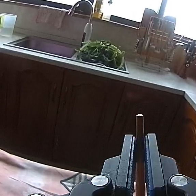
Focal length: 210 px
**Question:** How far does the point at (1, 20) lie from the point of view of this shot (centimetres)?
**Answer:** 136.1 cm.

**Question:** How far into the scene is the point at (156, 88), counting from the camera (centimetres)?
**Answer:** 118.0 cm.

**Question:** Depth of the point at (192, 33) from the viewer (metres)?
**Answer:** 1.745 m.

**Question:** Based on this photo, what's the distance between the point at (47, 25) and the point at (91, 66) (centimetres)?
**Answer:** 67.1 cm.

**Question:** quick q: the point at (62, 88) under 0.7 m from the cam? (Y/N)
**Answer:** N.

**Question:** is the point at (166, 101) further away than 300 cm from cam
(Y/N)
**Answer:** N.

